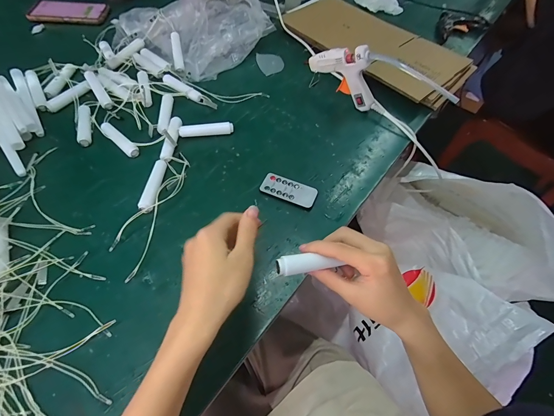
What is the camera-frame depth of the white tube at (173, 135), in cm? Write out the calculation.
Opposite edges: (177, 116), (164, 159)
Actual size across the view ≈ 7.5 cm
Size in the image = √((177 - 164)² + (159 - 116)²) = 45 px
Focal length ≈ 290 px
Distance from the camera = focal length × actual size / size in the image = 290 × 7.5 / 45 = 48.3 cm
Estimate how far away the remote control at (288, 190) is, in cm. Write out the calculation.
Opposite edges: (263, 180), (315, 200)
Actual size across the view ≈ 8.4 cm
Size in the image = √((315 - 263)² + (200 - 180)²) = 56 px
Distance from the camera = focal length × actual size / size in the image = 290 × 8.4 / 56 = 43.5 cm
